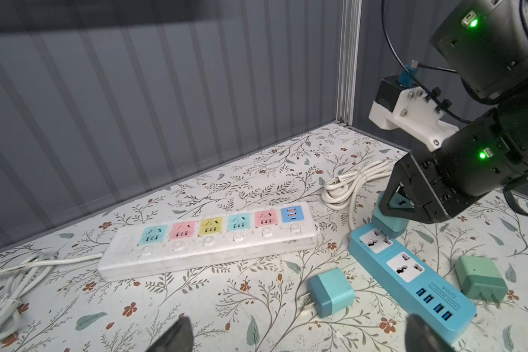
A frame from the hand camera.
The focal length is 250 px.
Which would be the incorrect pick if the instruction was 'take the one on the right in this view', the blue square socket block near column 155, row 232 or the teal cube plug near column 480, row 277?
the blue square socket block

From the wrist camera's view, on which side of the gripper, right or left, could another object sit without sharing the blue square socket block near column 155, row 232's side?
right

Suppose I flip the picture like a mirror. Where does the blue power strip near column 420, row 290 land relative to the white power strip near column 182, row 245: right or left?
left

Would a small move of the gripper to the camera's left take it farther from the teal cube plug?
yes

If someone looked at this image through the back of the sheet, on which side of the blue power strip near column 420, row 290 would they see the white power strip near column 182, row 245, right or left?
right

